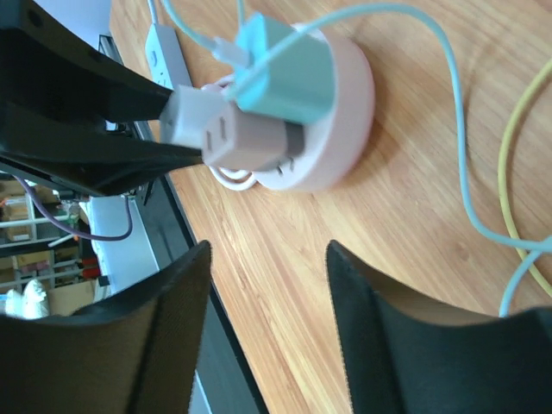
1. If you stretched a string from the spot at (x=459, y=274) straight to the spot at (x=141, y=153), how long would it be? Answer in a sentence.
The actual distance between the spot at (x=459, y=274) and the spot at (x=141, y=153) is close to 18.7 centimetres.
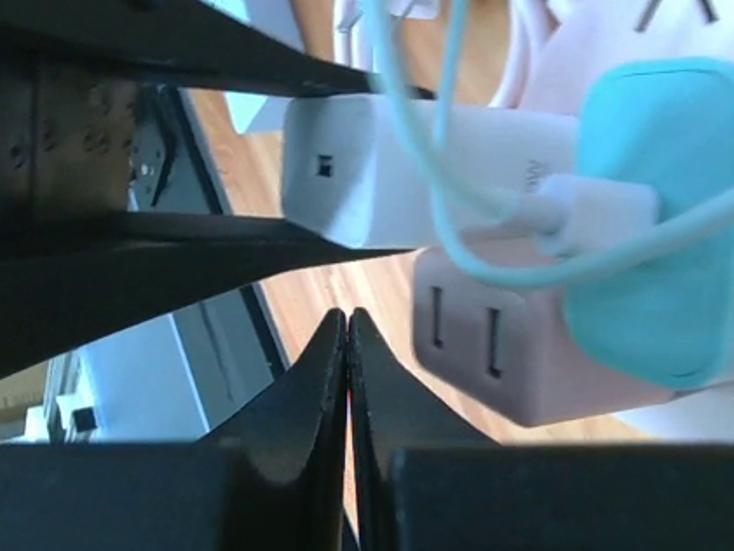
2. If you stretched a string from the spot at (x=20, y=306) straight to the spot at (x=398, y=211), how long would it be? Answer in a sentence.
The actual distance between the spot at (x=20, y=306) and the spot at (x=398, y=211) is close to 6.9 centimetres.
